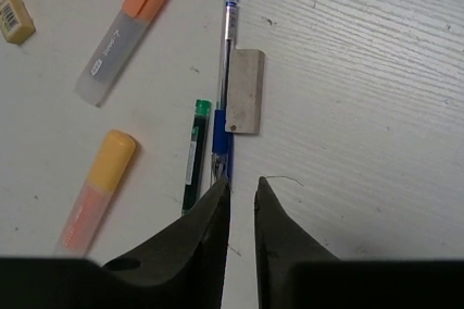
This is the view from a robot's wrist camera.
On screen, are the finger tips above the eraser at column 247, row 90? no
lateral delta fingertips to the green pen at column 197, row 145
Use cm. left: 3.8cm
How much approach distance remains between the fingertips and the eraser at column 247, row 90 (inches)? 4.6in
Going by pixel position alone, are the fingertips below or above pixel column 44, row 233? above
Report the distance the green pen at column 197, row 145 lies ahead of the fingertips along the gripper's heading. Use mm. 100mm
